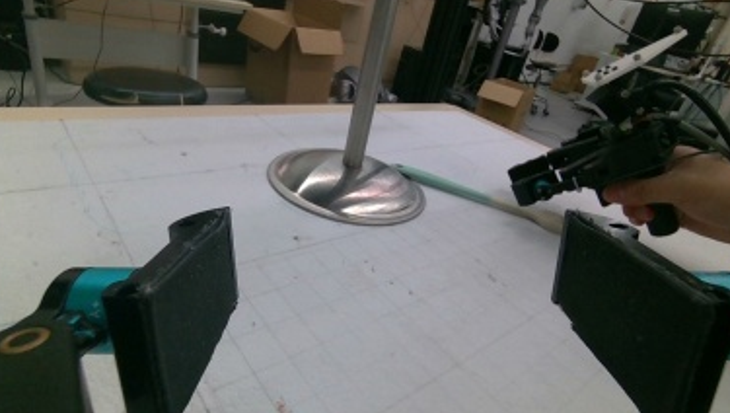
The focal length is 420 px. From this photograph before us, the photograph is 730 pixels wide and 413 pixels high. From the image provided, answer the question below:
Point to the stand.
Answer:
(349, 178)

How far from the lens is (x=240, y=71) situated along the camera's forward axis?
2.566 meters

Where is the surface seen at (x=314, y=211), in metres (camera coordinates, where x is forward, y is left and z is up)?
(0.335, 0.040, -0.004)

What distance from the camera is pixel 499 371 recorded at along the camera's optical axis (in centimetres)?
23.3

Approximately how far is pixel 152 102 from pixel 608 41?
3.742 metres

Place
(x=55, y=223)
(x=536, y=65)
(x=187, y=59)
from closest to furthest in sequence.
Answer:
1. (x=55, y=223)
2. (x=187, y=59)
3. (x=536, y=65)

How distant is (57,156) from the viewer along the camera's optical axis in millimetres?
326

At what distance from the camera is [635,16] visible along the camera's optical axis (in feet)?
10.694

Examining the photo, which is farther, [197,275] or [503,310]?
[503,310]

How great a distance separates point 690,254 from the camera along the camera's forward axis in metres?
0.437

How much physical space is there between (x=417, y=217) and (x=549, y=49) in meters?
3.727

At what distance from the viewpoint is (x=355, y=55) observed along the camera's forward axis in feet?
9.607

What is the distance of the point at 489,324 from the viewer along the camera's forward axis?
0.869ft

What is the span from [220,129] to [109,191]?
16.7cm

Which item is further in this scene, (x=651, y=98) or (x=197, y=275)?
(x=651, y=98)

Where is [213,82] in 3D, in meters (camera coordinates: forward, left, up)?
(2.508, 0.913, 0.744)

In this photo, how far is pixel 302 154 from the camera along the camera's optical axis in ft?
1.351

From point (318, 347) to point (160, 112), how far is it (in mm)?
372
